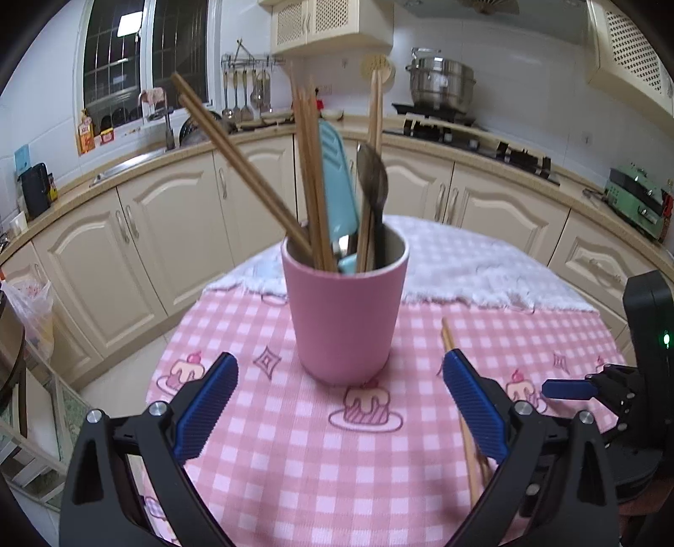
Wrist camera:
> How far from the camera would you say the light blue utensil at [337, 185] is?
around 18.1 centimeters
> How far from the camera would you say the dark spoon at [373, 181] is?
around 17.6 centimeters
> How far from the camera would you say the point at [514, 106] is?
around 82.3 centimeters
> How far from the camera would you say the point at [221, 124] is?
around 98.7 centimeters
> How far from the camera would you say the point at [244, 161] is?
around 13.6 centimeters
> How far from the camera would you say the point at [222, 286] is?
around 28.8 centimeters
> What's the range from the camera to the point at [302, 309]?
around 16.0 centimeters
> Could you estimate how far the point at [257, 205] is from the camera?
around 120.2 centimeters
